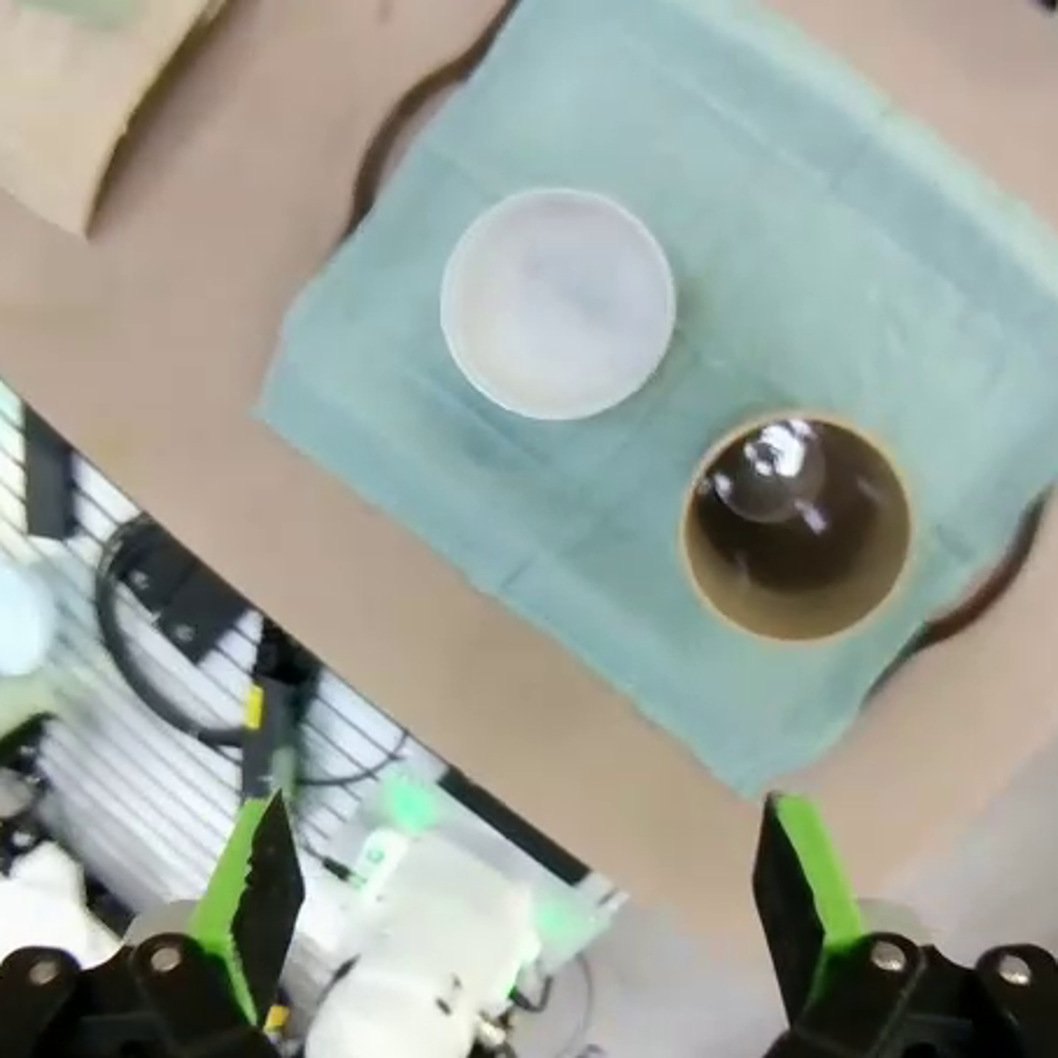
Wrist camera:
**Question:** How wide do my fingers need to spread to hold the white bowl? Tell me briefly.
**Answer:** Approximately 4.5in.

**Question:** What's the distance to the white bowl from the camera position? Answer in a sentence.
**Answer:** It's 16.9in away.

